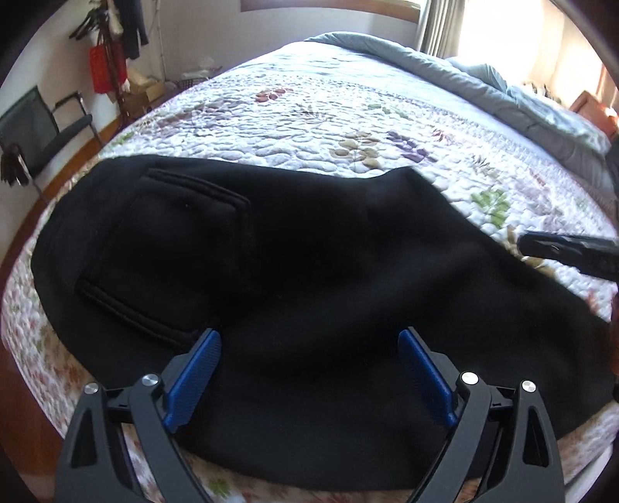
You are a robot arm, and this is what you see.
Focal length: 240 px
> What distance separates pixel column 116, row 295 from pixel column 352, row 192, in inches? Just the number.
6.1
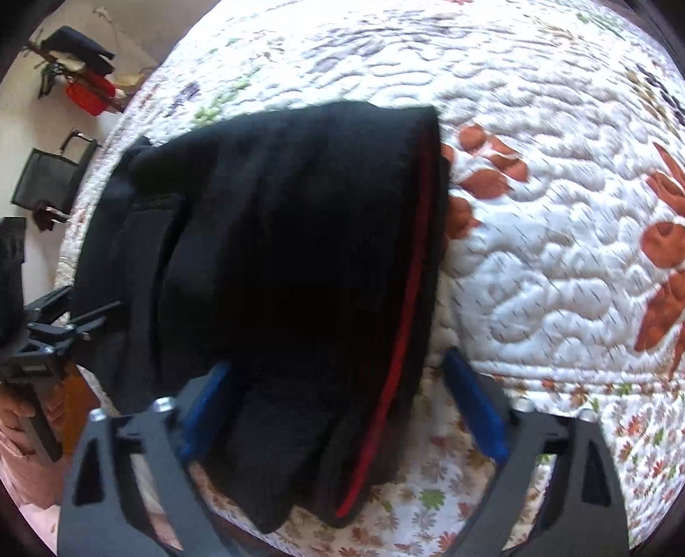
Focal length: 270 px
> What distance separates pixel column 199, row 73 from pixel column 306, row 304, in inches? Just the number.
17.2
